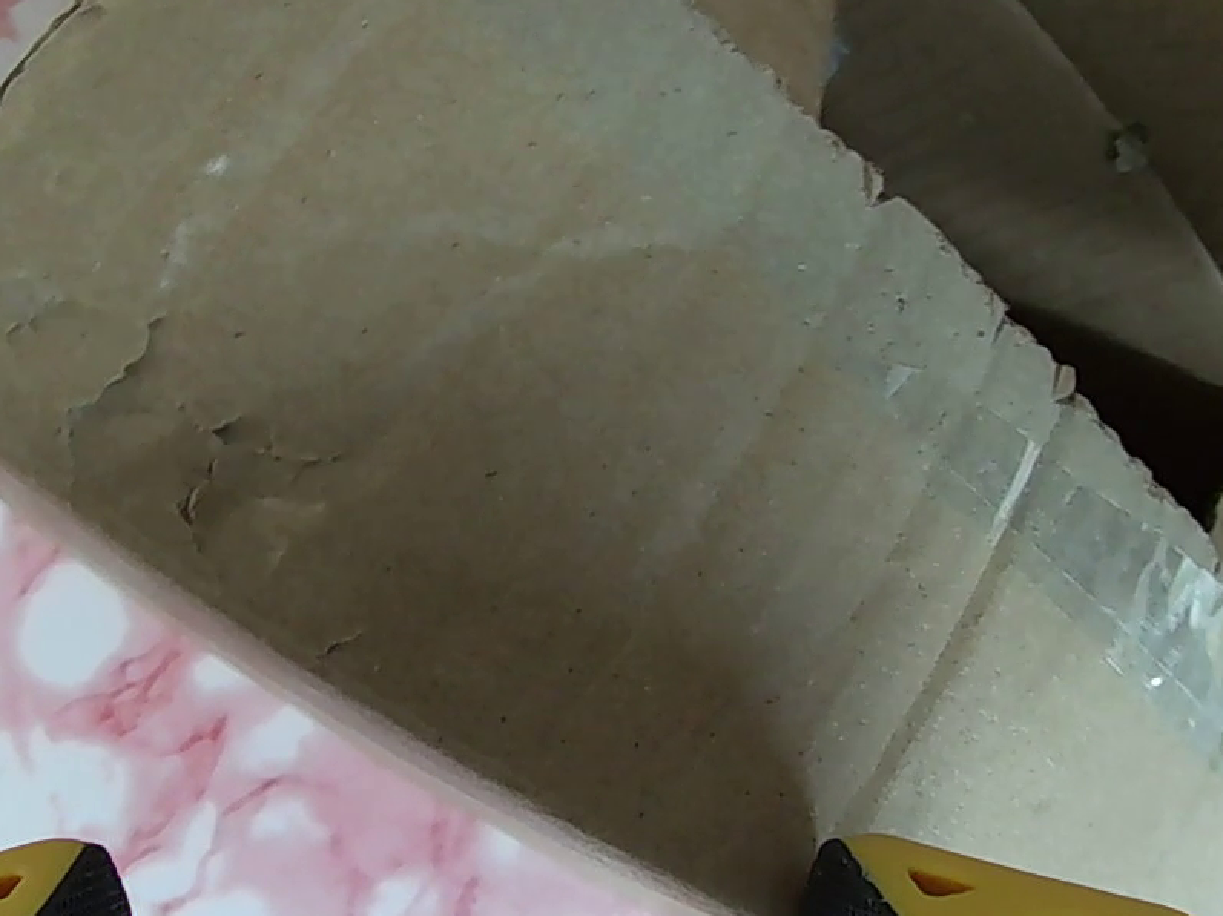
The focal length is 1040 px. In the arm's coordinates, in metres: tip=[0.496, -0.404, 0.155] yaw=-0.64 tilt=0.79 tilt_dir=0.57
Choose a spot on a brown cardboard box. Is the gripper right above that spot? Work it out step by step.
Brown cardboard box: at (413, 272)
Going straight down, the gripper lands at: (192, 737)
Offset right in the picture ~ -0.007 m (measured parallel to the ground, though from here the point appears right of the landing spot)
Offset up in the picture ~ 0.050 m
Picture right, in the arm's axes = (cos(yaw), sin(yaw)) = (cos(-0.64), sin(-0.64)) = (0.802, -0.597)
Picture up, in the arm's axes = (-sin(yaw), cos(yaw)) = (0.597, 0.802)
Move = offset right * picture right + offset up * picture up = -0.007 * (0.802, -0.597) + 0.050 * (0.597, 0.802) = (0.024, 0.044) m
New position = tip + move = (0.496, -0.404) + (0.024, 0.044) = (0.520, -0.360) m
Distance to move = sqrt(0.024**2 + 0.044**2) = 0.050 m
Lined up (within 0.02 m)? 0.050 >= 0.02, so no
